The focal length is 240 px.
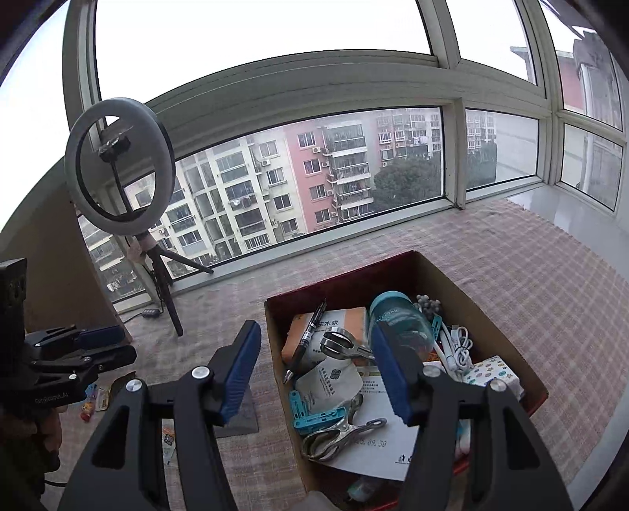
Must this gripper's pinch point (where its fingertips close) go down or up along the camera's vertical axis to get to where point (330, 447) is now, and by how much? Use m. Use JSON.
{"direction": "down", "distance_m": 0.136}

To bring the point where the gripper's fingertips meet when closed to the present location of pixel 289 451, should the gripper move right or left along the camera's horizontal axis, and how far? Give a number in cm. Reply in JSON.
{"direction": "left", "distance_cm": 3.4}

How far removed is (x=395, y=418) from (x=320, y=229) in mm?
504

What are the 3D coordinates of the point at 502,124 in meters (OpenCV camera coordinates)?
(0.690, -0.506, 0.579)

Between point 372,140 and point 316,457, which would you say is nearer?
point 316,457

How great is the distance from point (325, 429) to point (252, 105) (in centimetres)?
49.7

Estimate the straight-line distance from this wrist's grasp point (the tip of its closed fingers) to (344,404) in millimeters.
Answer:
137

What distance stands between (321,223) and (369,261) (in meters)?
0.174

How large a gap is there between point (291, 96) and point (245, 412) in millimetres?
532

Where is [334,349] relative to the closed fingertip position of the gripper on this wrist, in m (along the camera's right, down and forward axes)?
(0.019, 0.055, 0.113)

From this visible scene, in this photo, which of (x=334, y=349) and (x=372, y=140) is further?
(x=372, y=140)

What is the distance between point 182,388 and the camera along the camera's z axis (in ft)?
0.205

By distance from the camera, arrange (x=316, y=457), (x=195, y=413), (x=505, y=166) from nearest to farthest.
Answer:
(x=195, y=413) → (x=316, y=457) → (x=505, y=166)

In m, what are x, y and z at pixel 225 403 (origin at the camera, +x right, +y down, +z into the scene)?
(-0.029, 0.045, 0.064)

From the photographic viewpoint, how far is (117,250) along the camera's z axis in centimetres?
48.5

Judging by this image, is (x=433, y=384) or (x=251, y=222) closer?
(x=433, y=384)

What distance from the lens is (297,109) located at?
0.404m

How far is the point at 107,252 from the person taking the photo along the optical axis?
1.568 feet

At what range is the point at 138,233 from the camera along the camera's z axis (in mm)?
350

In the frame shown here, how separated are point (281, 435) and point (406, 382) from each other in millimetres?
269

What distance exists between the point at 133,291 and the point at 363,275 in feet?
2.074

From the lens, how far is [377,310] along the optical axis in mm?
302

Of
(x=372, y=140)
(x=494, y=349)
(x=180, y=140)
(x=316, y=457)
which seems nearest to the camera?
(x=316, y=457)

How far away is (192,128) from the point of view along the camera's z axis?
14.01 inches

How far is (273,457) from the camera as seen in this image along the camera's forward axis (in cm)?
22.6

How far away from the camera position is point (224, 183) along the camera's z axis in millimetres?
499

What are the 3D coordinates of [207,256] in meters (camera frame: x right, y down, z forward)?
(-0.278, -0.014, 0.578)
